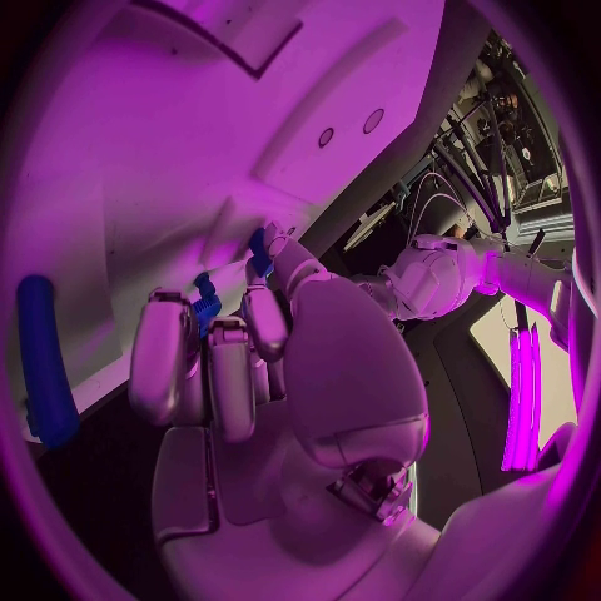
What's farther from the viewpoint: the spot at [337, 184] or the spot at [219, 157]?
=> spot at [337, 184]
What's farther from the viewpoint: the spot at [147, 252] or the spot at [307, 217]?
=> spot at [307, 217]
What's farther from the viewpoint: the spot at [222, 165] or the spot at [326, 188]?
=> spot at [326, 188]
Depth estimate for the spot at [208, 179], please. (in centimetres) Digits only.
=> 6.1
